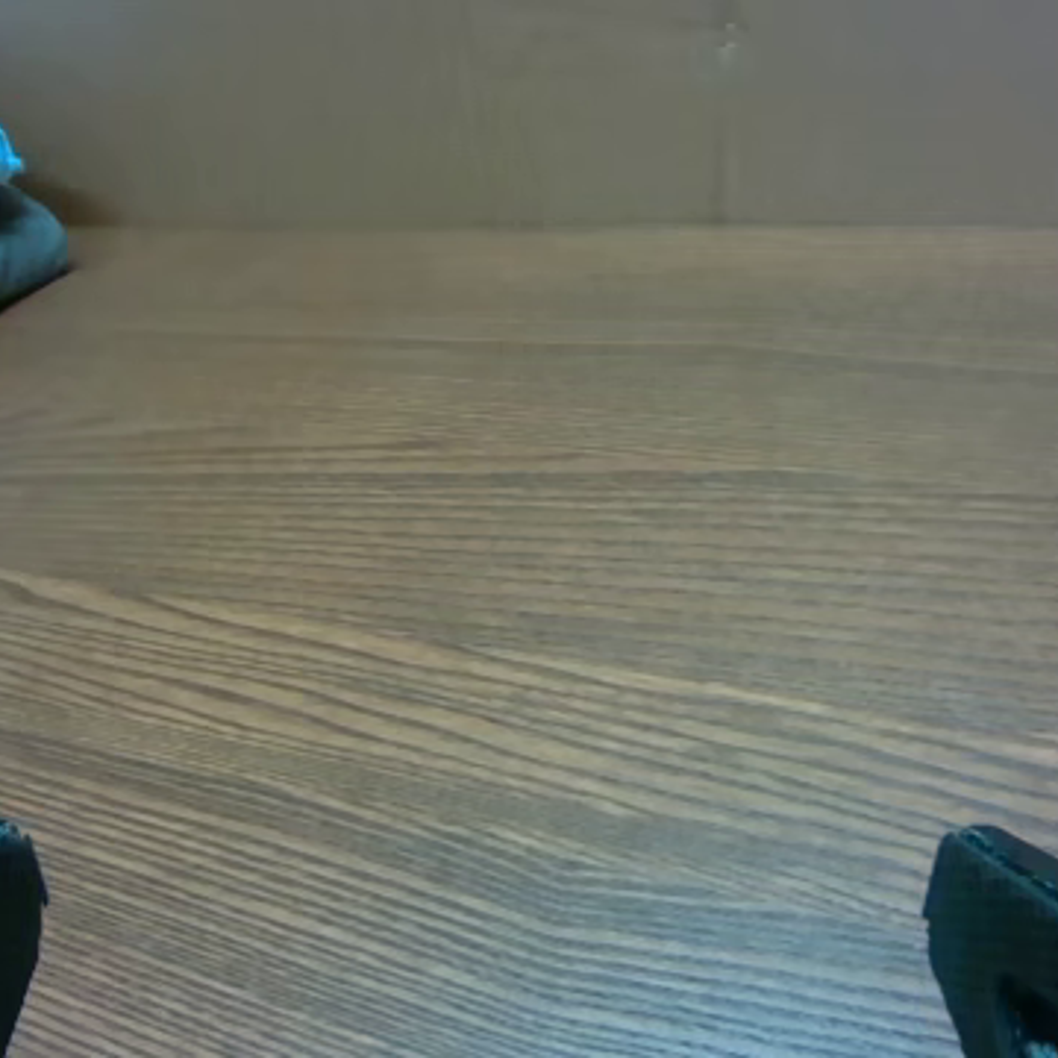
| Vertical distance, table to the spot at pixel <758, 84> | 3.2 inches. |
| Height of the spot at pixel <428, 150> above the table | 2.0 inches. |
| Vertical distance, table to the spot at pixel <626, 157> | 1.7 inches. |
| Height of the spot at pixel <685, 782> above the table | 0.0 inches. |
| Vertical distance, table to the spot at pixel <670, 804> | 0.0 inches. |
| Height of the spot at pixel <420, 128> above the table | 2.6 inches. |
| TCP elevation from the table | 6.0 inches. |
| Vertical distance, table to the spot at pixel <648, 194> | 0.8 inches. |
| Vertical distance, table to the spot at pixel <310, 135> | 2.5 inches. |
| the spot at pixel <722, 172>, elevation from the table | 1.3 inches. |
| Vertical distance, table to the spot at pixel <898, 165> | 1.4 inches. |
